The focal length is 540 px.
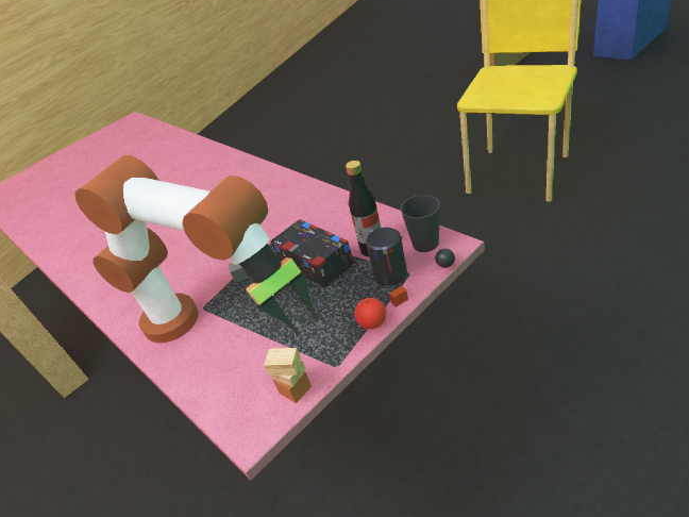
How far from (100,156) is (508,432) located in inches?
67.91

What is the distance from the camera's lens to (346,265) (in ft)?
4.043

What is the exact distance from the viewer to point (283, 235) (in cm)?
127.5

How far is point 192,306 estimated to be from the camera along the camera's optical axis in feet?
3.964

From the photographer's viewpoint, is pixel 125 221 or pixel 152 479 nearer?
pixel 125 221

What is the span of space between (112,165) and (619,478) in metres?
1.506

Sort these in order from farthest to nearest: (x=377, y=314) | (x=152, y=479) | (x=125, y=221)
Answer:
1. (x=152, y=479)
2. (x=377, y=314)
3. (x=125, y=221)

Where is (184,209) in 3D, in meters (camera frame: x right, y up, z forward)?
(-0.260, 0.080, 0.885)

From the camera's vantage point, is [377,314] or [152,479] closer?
[377,314]

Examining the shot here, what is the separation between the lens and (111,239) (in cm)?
101.4

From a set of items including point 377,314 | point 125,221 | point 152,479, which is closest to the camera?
point 125,221

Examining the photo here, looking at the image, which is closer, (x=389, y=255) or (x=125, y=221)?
(x=125, y=221)

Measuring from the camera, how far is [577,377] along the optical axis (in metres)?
1.751

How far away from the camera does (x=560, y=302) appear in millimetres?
2005

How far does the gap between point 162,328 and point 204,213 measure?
437 millimetres

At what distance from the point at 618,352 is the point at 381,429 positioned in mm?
839

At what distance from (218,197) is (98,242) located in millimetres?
870

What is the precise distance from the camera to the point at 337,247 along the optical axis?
3.925ft

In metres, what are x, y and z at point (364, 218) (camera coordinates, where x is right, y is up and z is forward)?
(0.043, 0.087, 1.185)

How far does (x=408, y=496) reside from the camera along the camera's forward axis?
157.3 cm

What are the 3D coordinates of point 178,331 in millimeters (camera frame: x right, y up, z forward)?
(-361, -159, 1175)

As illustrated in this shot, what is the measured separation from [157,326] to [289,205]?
50.1cm

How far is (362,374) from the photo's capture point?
1.951 metres
